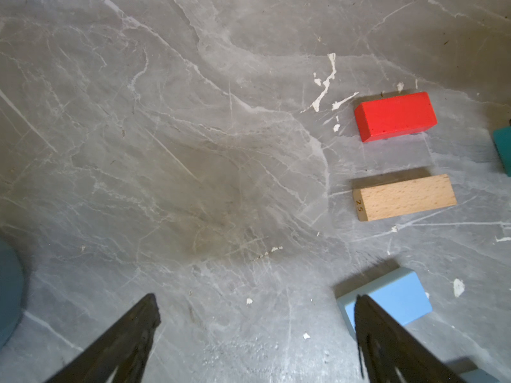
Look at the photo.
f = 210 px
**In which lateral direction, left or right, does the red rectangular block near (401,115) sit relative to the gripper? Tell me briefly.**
Should be right.

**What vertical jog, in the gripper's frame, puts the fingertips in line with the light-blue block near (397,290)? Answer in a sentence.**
The up/down offset of the light-blue block near (397,290) from the tool axis, in the end effector's frame, is 4.5 cm down.

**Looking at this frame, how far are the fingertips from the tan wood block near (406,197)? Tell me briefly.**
Roughly 14.7 cm.

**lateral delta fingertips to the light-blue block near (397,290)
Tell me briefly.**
Looks like 10.5 cm right.

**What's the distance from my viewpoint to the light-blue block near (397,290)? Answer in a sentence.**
It's 15.5 cm away.

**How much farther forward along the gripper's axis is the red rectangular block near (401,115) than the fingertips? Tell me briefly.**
Approximately 12.4 cm.

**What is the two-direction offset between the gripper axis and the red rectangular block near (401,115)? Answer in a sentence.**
It's 12.6 cm right and 5.7 cm up in the gripper's frame.

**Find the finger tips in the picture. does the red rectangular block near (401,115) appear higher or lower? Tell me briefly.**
In the picture, the red rectangular block near (401,115) appears higher than the finger tips.

